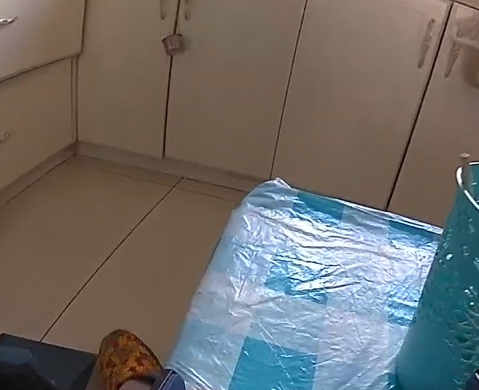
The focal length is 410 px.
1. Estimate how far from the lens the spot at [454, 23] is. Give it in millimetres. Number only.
901
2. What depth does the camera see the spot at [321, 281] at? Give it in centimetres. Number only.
35.5
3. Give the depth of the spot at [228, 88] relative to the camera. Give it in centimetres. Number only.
119.8
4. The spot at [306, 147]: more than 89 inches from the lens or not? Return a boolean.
false
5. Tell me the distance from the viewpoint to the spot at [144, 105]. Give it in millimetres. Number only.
1300
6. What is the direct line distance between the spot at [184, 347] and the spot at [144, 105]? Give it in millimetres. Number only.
1129
